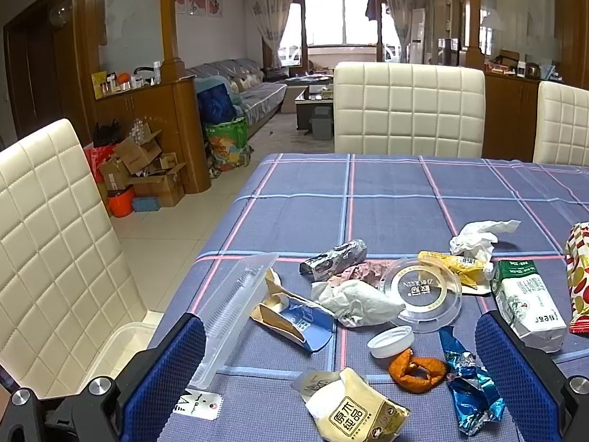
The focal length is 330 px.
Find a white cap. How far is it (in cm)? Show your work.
Position in the image: (390, 342)
Edge pixels: (370, 353), (413, 331)
Span in pixels = √((413 − 370)² + (353 − 331)²) = 48 px
Physical span ≈ 4.0 cm
Distance from the camera = focal length × physical span ÷ span in pixels = 330 × 4.0 ÷ 48 = 27.5 cm
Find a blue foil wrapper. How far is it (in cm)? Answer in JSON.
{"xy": [472, 392], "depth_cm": 21.6}
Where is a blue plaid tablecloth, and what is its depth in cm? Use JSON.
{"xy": [395, 194], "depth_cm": 53.8}
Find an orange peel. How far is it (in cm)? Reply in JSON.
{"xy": [416, 368], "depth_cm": 24.9}
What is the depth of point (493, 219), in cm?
47.0
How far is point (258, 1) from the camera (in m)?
4.68
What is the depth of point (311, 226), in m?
0.46
